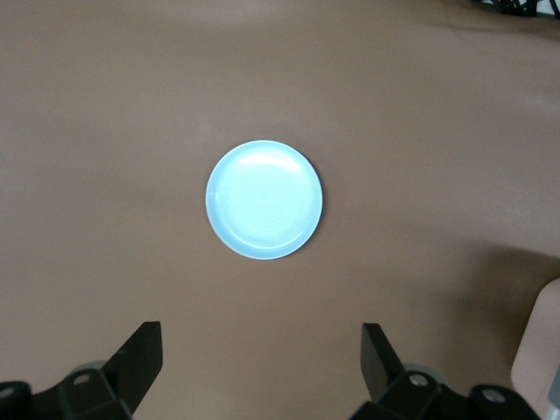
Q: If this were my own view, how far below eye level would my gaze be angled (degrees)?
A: 78°.
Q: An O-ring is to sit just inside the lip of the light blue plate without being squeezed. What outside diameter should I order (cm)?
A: 16.8 cm.
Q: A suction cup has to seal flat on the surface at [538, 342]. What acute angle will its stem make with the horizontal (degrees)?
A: 10°.
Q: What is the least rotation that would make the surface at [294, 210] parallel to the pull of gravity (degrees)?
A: 85°.
